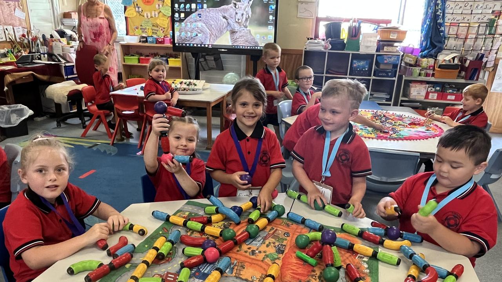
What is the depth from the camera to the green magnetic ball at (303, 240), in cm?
117.3
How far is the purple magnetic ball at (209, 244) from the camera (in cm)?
112.6
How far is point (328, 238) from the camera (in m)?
1.160
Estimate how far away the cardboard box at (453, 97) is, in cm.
510.2
